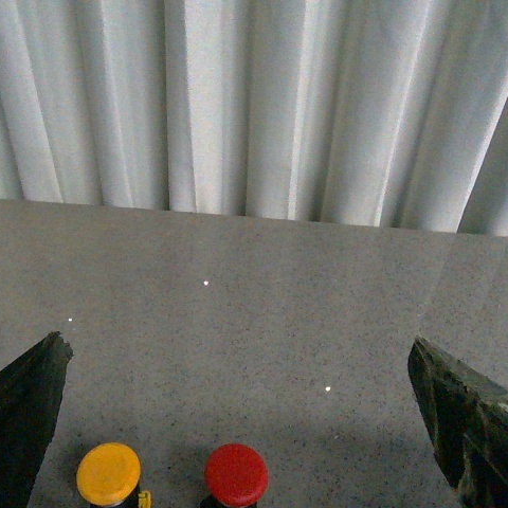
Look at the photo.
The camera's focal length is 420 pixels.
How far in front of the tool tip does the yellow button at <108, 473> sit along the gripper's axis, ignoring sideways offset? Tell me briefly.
Approximately 75 millimetres.

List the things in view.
Pale curtain, grey tabletop, yellow round-topped object, red round-topped object, dark gripper jaws

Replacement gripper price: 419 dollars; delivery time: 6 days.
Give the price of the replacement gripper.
419 dollars

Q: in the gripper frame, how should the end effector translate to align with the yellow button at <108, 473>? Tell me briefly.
Go 60 millimetres left and 165 millimetres down.

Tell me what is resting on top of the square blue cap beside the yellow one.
The cap beside it is round and red, with nothing on top.

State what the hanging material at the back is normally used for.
Covering a window or screening off an area

